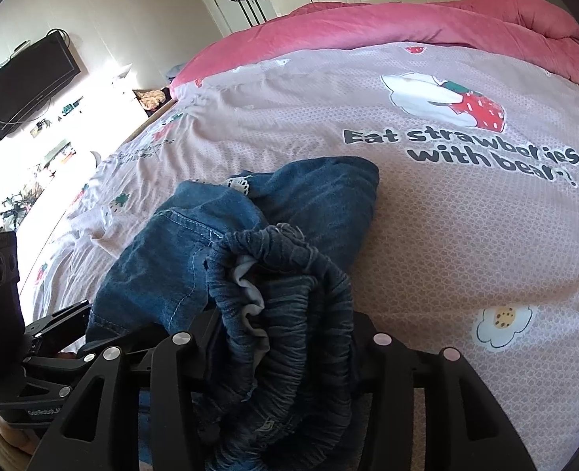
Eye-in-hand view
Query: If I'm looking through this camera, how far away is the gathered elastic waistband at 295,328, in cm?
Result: Approx. 7.7 cm.
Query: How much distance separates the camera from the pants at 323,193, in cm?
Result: Approx. 13.0 cm.
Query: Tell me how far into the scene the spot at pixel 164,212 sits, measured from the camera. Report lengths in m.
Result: Approx. 0.151 m.
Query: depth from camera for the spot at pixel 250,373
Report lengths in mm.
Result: Approx. 72 mm.
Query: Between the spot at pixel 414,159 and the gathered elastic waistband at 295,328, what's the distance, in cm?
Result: Approx. 16.0 cm.
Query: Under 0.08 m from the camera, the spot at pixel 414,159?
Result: Nope.
